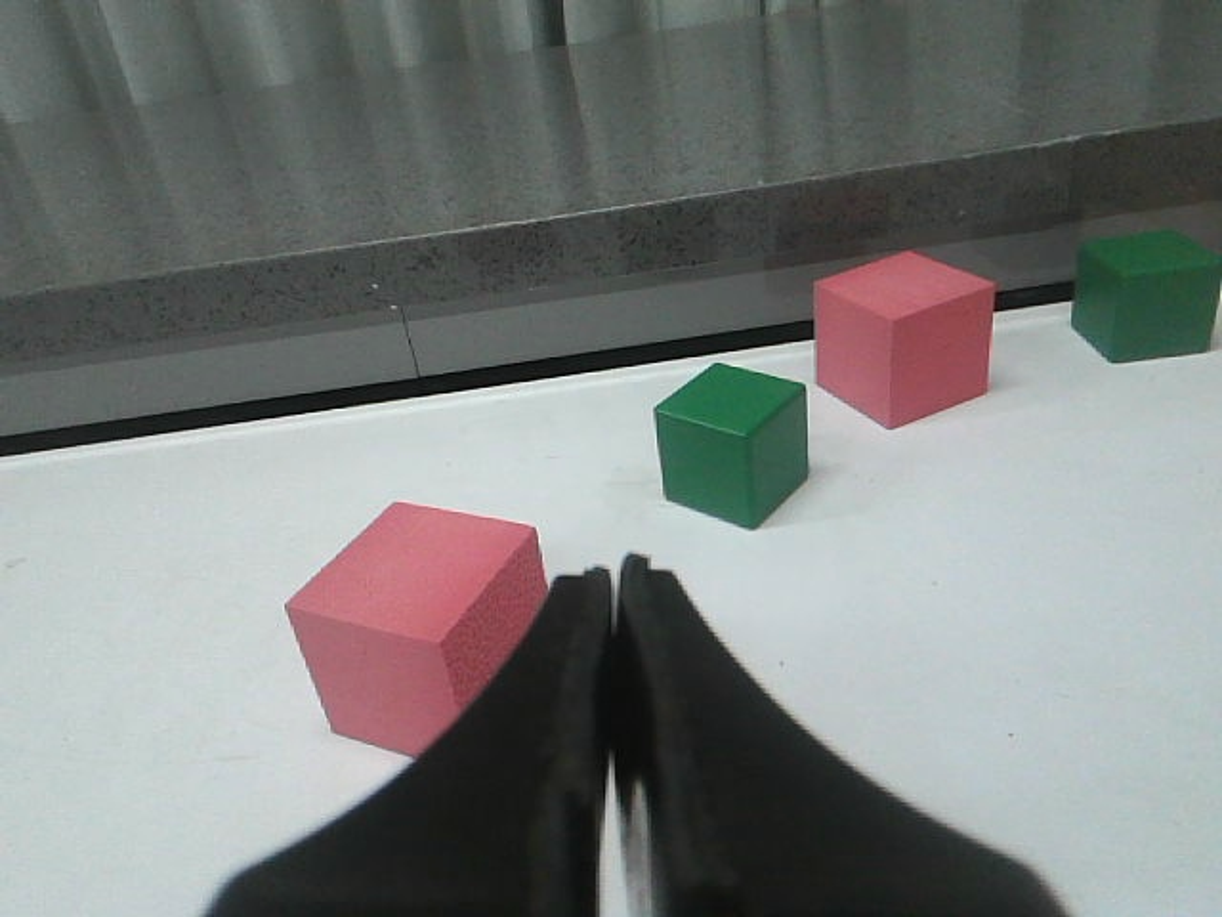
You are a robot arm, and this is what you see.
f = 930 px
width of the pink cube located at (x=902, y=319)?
8.2 centimeters
